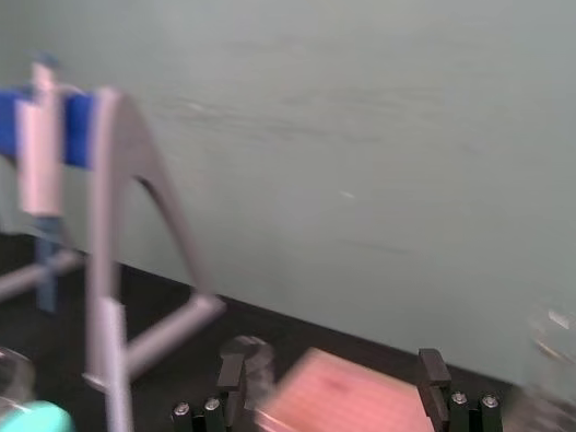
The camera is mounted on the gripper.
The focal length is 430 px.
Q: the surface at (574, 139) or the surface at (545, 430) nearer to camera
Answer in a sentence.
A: Between the surface at (545, 430) and the surface at (574, 139), the nearer to the camera turns out to be the surface at (545, 430).
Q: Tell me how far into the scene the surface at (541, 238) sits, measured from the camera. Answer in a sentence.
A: From the viewpoint of this photo, the surface at (541, 238) is 57.0 centimetres away.
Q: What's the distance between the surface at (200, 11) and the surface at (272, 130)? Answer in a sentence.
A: The Euclidean distance from the surface at (200, 11) to the surface at (272, 130) measures 24.2 centimetres.
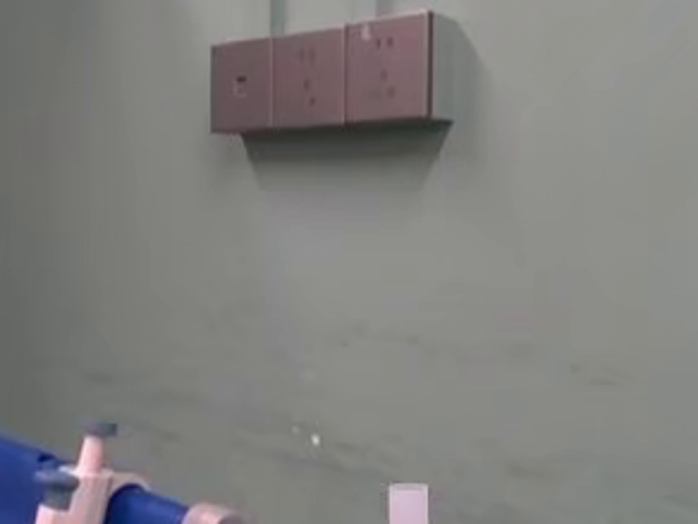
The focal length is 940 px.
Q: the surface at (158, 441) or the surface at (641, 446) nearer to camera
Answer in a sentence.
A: Between the surface at (641, 446) and the surface at (158, 441), the nearer to the camera turns out to be the surface at (641, 446).
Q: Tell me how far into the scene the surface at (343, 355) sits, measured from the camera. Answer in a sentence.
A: From the viewpoint of this photo, the surface at (343, 355) is 85.8 centimetres away.
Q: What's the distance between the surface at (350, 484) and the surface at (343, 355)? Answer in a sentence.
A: The Euclidean distance from the surface at (350, 484) to the surface at (343, 355) measures 11.7 centimetres.
